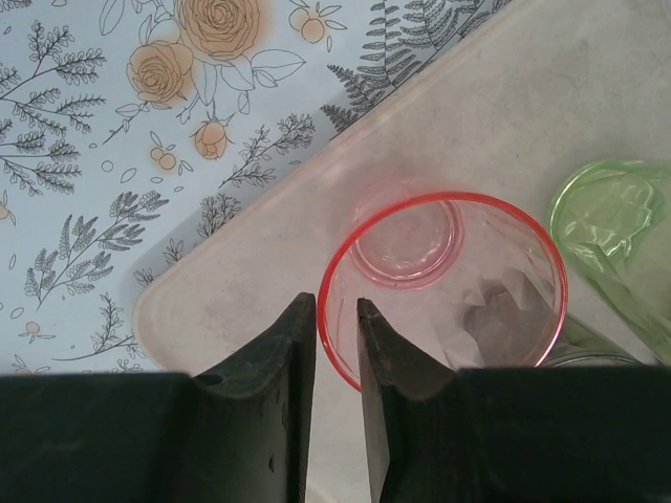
The forward distance from the fingertips along the tool axis to the pale pink-beige tray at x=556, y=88 is 11cm.
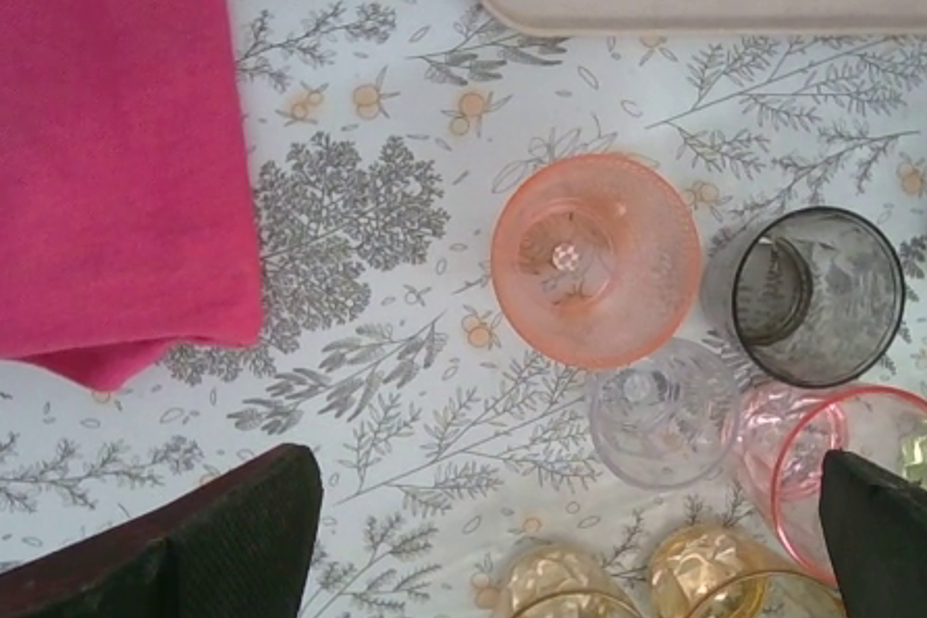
The forward distance from the fingertips along the tool axis to the magenta cloth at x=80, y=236 is 17cm.
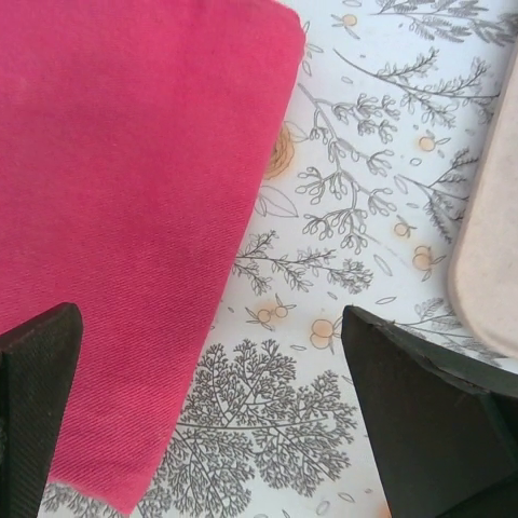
The forward distance from the fingertips along the tool axis to the magenta cloth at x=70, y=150 is 7cm.
